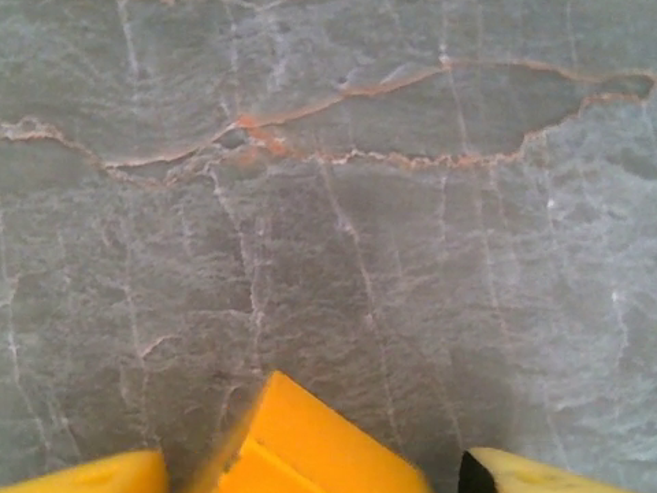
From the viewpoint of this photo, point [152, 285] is 9.3 centimetres away.
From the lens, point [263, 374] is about 9.4 centimetres away.
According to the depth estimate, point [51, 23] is 9.3 centimetres from the camera.
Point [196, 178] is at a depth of 9.4 centimetres.
